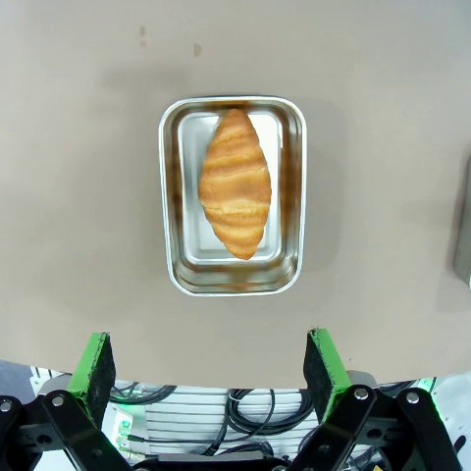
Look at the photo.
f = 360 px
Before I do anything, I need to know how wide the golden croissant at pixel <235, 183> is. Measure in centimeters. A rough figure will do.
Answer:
6 cm
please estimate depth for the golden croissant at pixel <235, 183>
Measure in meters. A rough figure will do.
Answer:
0.31 m
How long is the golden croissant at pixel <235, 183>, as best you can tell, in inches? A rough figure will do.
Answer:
5 in
